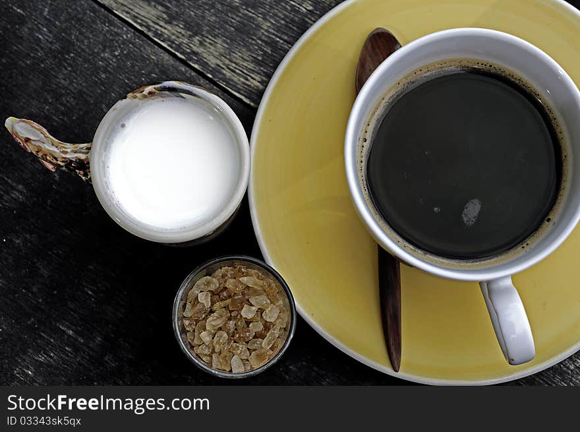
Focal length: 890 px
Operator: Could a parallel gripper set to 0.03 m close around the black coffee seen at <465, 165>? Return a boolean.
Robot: false
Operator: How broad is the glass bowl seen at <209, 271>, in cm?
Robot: 4.9 cm
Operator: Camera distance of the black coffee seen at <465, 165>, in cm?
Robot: 32.1 cm
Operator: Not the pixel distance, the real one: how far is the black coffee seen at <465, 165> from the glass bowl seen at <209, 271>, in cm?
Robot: 11.0 cm
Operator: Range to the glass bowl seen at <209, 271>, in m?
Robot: 0.358 m
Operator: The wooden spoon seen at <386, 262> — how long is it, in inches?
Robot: 5.0 in
